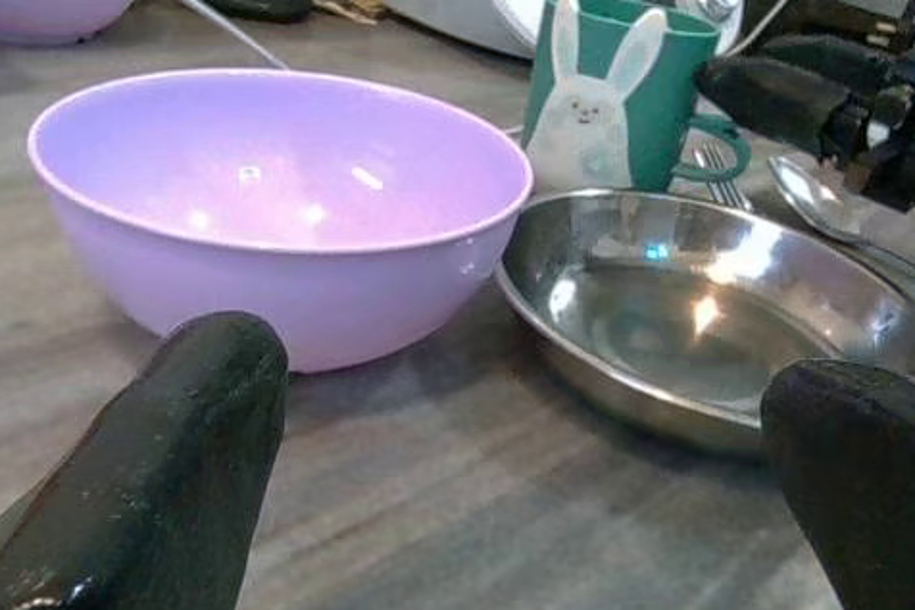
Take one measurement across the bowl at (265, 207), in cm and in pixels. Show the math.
Physical size ≈ 12.6 cm
Endpoints: (29, 143), (493, 269)
Size in the image = √((493 - 29)² + (269 - 143)²) = 481 px
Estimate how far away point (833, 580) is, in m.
0.09
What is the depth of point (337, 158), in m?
0.29
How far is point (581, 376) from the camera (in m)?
0.23
